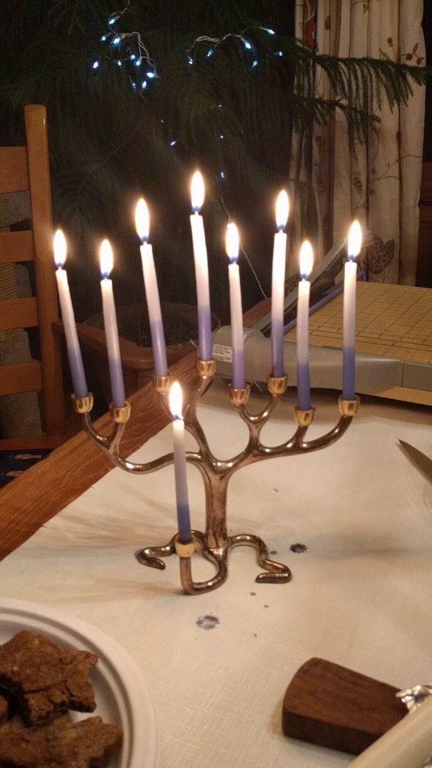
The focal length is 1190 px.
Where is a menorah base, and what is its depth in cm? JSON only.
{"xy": [217, 560], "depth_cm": 80.6}
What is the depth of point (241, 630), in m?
0.75
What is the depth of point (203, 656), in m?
0.72
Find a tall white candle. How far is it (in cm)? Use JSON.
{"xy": [201, 269], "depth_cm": 74.6}
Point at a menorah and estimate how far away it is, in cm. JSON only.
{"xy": [217, 472], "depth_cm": 78.9}
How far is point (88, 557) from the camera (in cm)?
81.6
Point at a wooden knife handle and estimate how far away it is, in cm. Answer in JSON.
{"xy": [339, 706], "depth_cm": 66.2}
